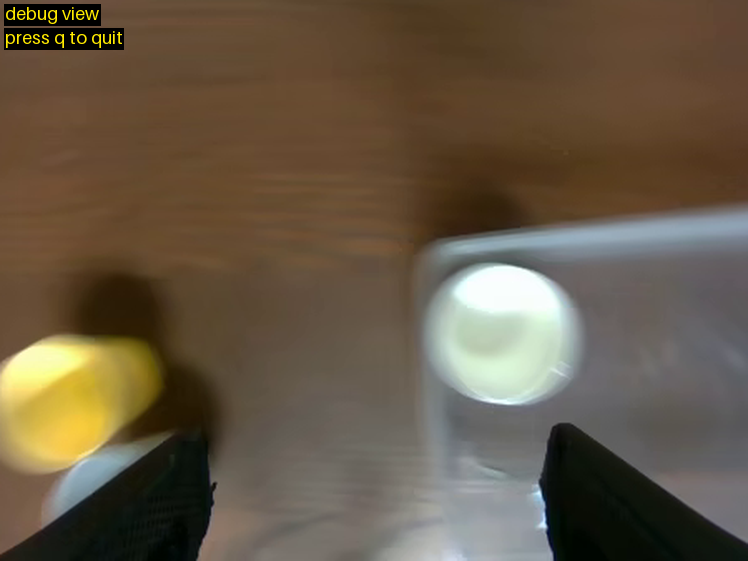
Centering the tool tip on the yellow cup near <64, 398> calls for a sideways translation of 7.9 in left.
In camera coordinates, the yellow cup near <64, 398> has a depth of 14.2 in.
